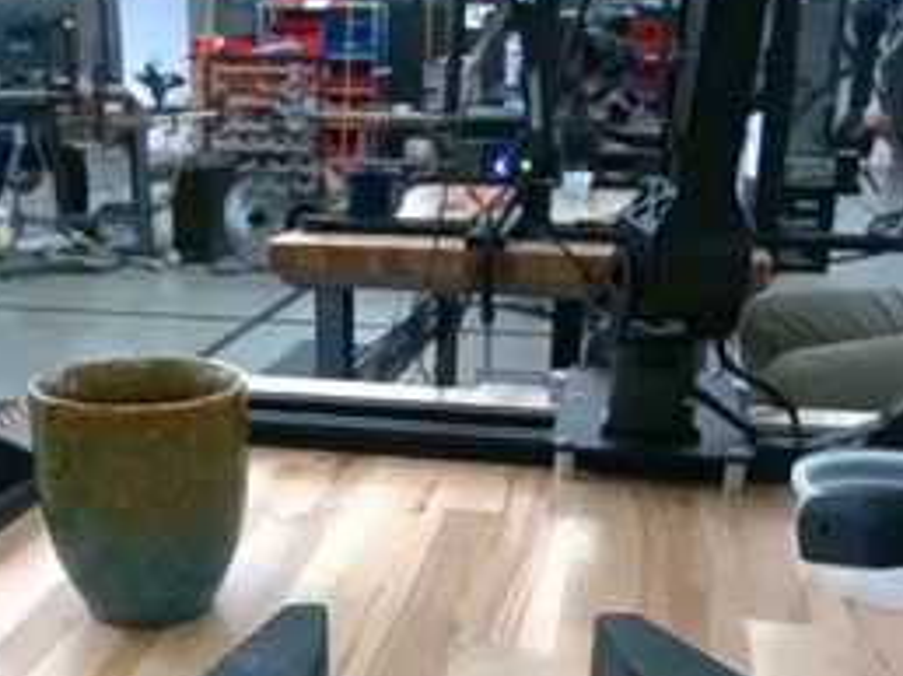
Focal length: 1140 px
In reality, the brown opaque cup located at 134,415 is 9.5 cm wide.
